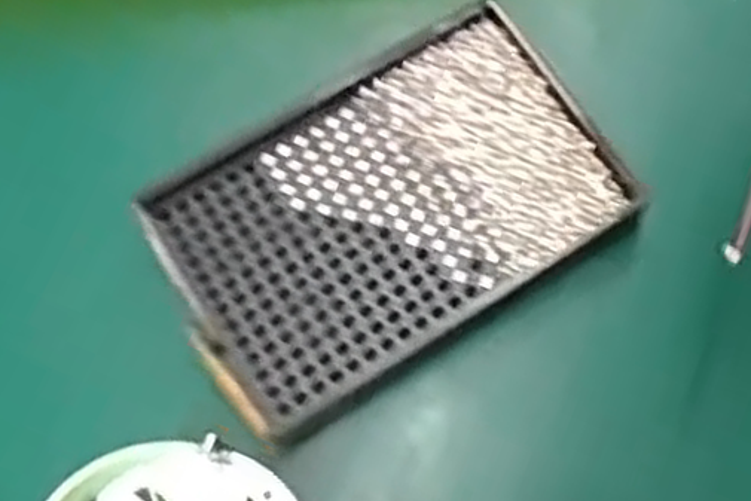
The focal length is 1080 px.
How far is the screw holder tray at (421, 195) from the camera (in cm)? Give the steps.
Endpoints: (192, 342), (574, 103)
Actual size ≈ 14.4 cm
Size in the image = sqrt((574 - 192)^2 + (342 - 103)^2) = 451 px
Distance from the camera = focal length * actual size / size in the image = 1080 * 14.4 / 451 = 34.5 cm
